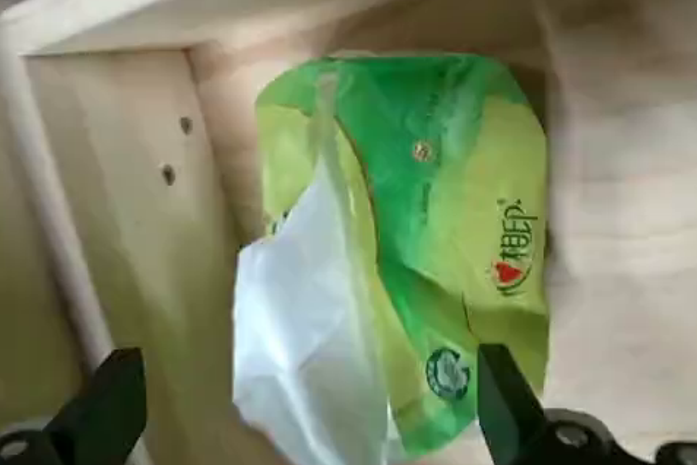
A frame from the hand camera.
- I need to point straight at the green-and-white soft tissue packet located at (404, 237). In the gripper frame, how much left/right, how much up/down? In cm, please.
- The in-plane displacement from the gripper axis to the green-and-white soft tissue packet located at (404, 237) amounts to 2.5 cm right and 2.8 cm up.
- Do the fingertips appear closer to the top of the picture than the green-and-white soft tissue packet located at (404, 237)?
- No.
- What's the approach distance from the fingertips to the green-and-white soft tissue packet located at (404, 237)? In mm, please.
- It's 16 mm.
